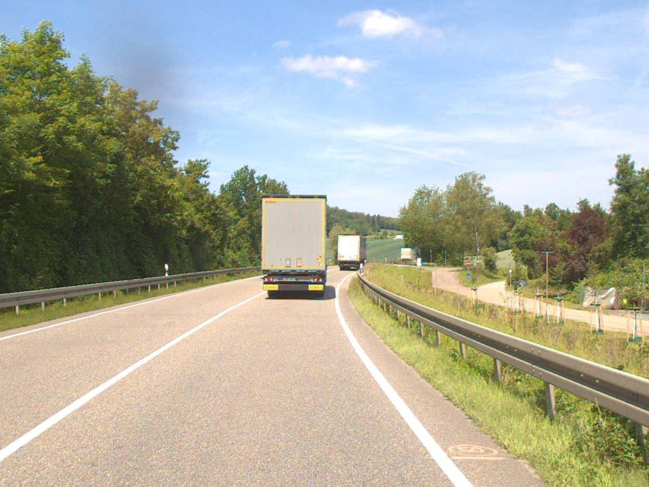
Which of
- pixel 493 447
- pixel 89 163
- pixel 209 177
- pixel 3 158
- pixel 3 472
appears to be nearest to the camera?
pixel 3 472

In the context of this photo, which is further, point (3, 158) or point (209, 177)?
point (209, 177)

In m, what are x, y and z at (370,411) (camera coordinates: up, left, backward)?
(-1.66, -0.48, -8.74)

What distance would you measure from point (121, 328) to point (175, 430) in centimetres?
1174

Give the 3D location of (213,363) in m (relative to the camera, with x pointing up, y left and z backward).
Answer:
(-1.72, 1.67, -12.62)

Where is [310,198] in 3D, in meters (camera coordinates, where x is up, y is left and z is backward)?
(1.66, 0.56, -32.69)

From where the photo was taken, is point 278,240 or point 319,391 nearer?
point 319,391

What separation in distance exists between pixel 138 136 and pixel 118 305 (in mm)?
16669

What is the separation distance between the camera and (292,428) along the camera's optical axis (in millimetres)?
7879

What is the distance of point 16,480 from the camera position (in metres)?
5.82

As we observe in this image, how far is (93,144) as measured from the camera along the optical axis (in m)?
32.9

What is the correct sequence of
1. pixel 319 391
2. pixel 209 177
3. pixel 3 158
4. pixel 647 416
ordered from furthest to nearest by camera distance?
pixel 209 177 > pixel 3 158 > pixel 319 391 > pixel 647 416

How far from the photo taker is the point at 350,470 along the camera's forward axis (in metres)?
6.27

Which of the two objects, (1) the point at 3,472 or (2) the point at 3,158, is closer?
(1) the point at 3,472

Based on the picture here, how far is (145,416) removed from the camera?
833cm

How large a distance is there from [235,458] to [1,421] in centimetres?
295

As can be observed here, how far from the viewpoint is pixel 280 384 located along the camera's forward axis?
10490mm

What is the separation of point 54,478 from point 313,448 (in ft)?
6.99

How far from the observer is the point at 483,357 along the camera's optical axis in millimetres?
11584

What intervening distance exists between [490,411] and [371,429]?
1284mm

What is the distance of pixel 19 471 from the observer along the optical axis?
6.07 m

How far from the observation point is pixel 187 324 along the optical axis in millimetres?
20091

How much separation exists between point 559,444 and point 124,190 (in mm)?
36835
